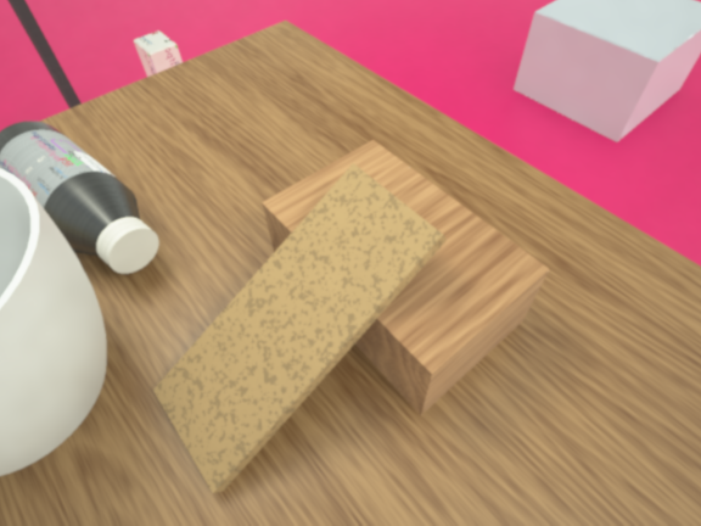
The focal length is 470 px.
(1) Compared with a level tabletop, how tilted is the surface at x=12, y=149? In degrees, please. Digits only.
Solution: 20
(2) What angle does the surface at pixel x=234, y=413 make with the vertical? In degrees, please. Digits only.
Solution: 61
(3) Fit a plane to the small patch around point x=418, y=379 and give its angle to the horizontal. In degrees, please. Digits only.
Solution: 90
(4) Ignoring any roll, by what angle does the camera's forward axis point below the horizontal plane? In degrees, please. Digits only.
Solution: 54
